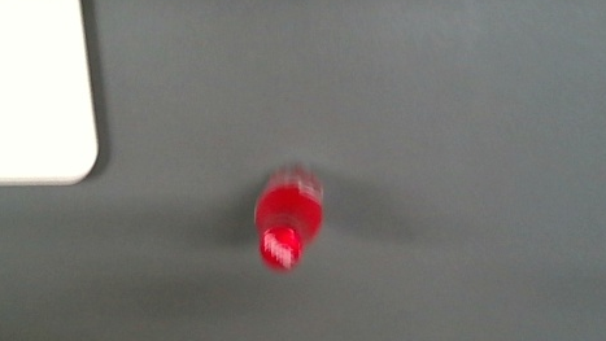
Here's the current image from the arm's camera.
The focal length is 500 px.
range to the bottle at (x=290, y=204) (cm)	37
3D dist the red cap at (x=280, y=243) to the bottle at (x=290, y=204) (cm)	6
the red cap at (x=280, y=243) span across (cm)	3
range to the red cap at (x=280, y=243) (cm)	32
